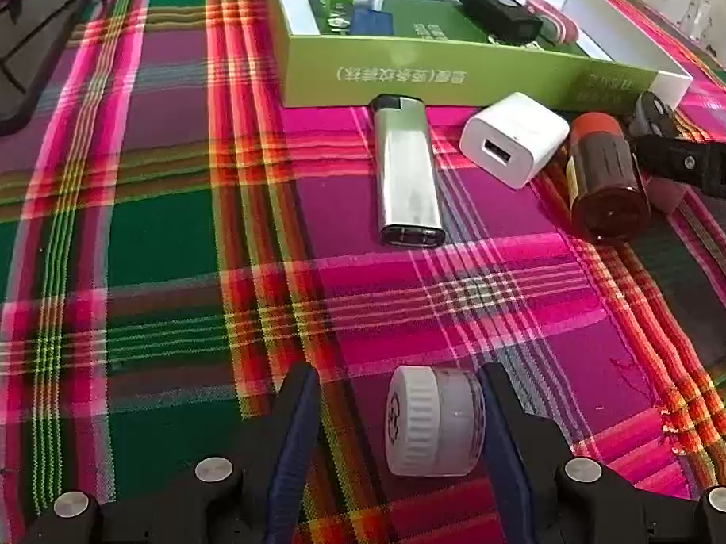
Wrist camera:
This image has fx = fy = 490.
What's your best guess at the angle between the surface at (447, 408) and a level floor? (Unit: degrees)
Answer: Roughly 11 deg.
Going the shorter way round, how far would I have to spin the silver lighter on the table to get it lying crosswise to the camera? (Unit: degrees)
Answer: Roughly 87 deg.
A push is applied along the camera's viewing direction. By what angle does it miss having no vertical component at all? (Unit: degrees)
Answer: Roughly 53 deg.
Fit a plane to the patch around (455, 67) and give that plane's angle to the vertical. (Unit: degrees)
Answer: Roughly 0 deg.
